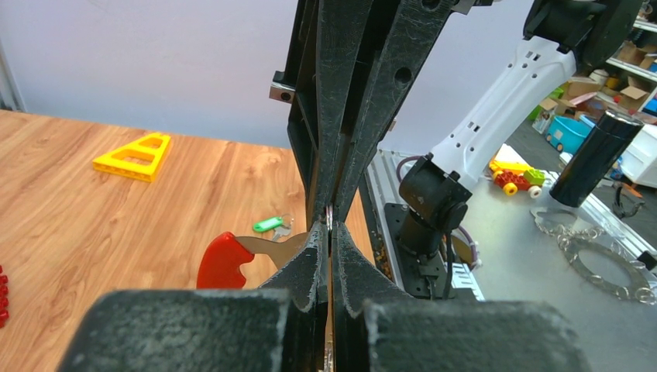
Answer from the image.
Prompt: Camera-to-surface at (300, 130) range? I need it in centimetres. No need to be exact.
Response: About 19 centimeters.

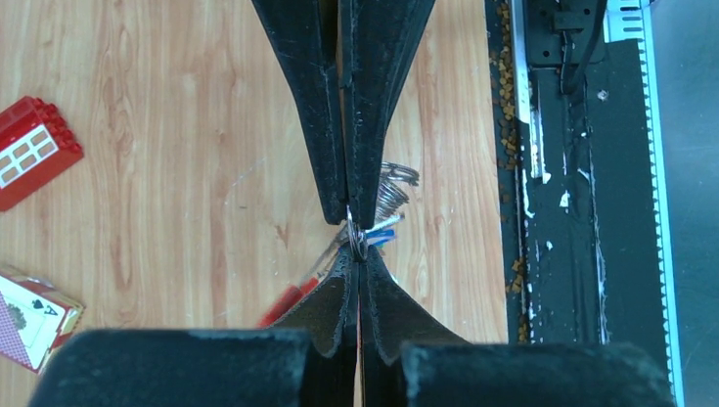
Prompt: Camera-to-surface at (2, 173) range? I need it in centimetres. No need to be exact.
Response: About 42 centimeters.

